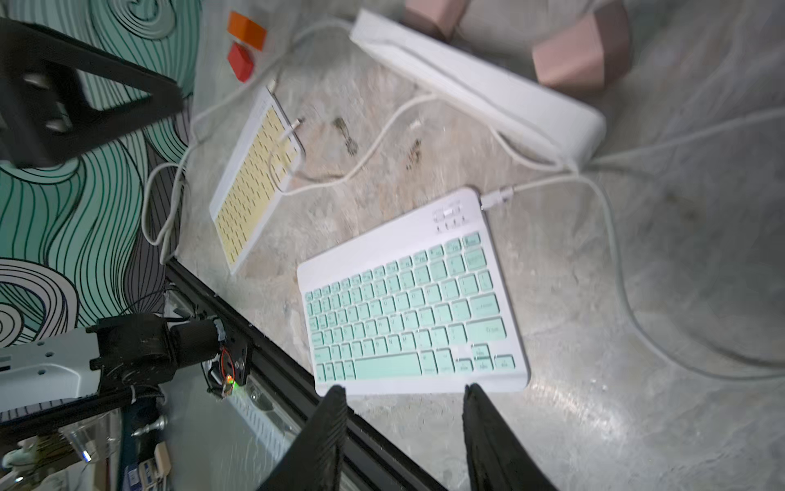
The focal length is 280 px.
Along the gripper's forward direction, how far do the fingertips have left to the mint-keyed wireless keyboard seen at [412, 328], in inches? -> around 5.2 in
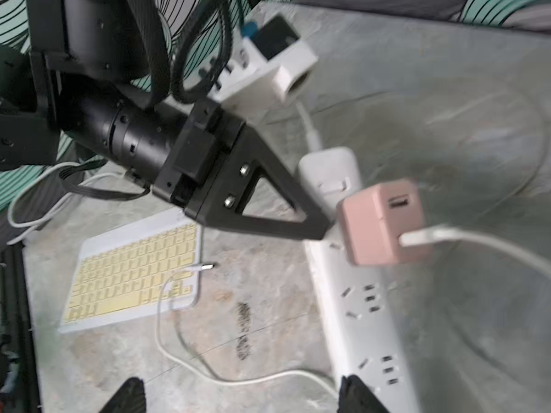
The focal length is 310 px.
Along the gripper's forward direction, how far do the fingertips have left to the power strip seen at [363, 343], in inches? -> around 3.4 in
